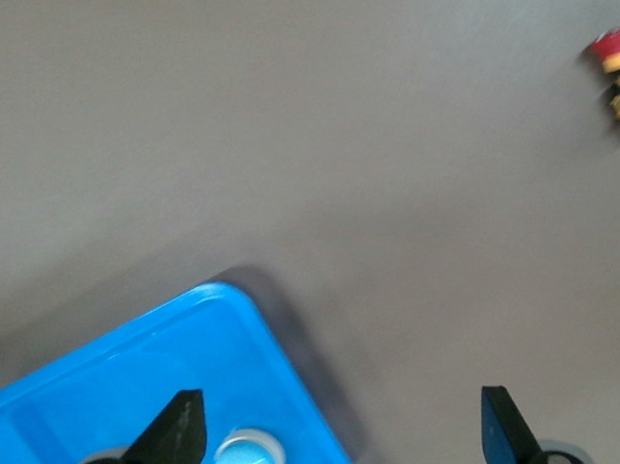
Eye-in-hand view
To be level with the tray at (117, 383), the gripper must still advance 27.4cm.
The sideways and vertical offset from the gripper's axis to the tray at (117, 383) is 23.3cm to the left and 12.4cm down.
